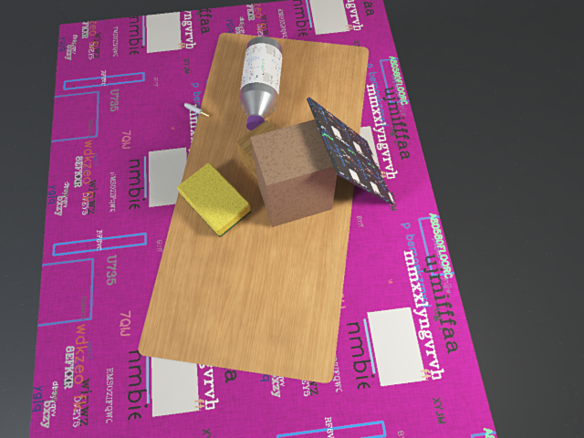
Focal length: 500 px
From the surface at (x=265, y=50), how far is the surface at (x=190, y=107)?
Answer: roughly 16.5 centimeters
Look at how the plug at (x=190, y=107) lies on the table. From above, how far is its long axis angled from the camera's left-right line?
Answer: roughly 29 deg
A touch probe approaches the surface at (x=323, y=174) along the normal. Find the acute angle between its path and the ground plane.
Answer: roughly 0 deg
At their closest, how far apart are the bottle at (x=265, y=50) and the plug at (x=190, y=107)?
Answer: roughly 6.0 centimeters
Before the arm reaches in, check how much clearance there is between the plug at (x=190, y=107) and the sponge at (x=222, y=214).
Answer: roughly 10.6 centimeters
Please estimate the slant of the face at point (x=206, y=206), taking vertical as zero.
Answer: roughly 90 deg
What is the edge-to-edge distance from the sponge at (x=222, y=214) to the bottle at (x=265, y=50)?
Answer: roughly 8.8 centimeters
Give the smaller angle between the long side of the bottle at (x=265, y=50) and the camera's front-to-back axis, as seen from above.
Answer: roughly 6 deg
